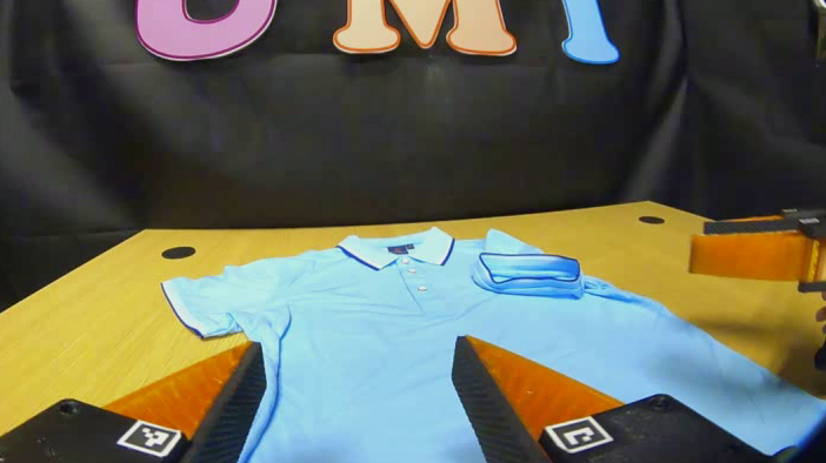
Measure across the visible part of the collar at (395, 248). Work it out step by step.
Physical size ≈ 14.0 cm
Edge pixels: (346, 253), (453, 244)
Size in the image = √((453 - 346)² + (253 - 244)²) = 107 px
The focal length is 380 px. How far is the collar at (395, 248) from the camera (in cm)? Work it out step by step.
Distance from the camera = focal length × physical size / size in the image = 380 × 14.0 / 107 = 49.7 cm
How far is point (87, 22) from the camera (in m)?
0.52
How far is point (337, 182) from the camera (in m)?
0.64
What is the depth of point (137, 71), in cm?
56.0
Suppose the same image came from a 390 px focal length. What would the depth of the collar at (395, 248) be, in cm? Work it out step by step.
Distance from the camera = focal length × physical size / size in the image = 390 × 14.0 / 107 = 51.0 cm
